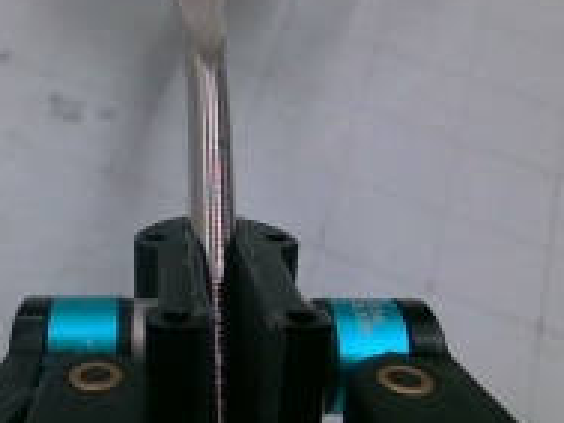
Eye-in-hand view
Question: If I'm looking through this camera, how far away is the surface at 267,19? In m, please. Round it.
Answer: That's 0.17 metres.

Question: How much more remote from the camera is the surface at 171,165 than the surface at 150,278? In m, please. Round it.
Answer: About 0.05 metres further away.

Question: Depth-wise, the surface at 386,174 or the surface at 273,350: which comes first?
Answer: That's the surface at 273,350.

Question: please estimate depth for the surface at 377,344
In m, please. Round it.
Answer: I'd say 0.08 metres.

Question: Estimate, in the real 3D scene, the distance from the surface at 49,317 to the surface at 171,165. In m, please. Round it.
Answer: The distance is about 0.07 metres.

